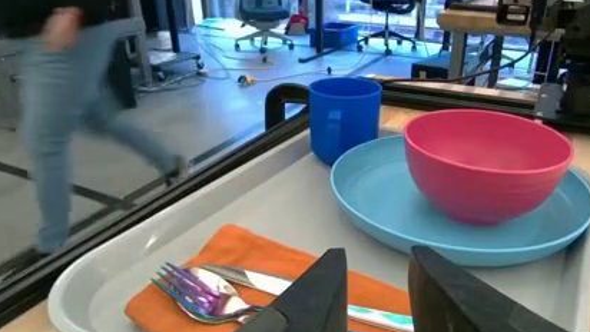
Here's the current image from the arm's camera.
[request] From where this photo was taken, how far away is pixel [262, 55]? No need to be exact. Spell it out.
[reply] Seventeen feet.
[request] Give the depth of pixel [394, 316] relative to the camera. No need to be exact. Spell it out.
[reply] One foot.
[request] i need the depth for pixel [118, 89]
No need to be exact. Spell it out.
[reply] Thirteen feet.
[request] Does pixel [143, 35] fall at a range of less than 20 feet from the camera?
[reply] Yes.
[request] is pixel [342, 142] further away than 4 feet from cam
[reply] No.
